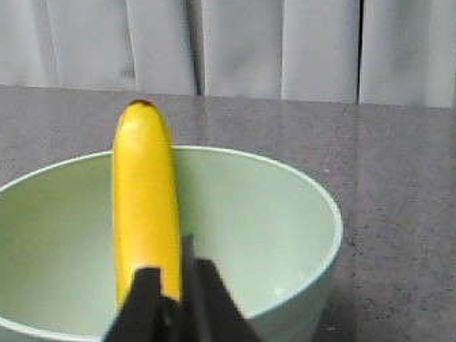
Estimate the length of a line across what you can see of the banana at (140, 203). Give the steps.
Actual size ≈ 3.9 cm
Endpoints: (112, 204), (177, 202)
Apparent size = √((177 - 112)² + (204 - 202)²) = 65 px
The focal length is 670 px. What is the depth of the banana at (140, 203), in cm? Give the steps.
Distance from the camera = focal length × actual size / apparent size = 670 × 3.9 / 65 = 40.2 cm
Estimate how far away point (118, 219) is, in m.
0.393
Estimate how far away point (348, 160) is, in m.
0.640
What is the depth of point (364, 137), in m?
0.691
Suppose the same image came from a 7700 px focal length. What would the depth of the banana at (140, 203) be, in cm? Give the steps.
Distance from the camera = focal length × actual size / apparent size = 7700 × 3.9 / 65 = 462.0 cm
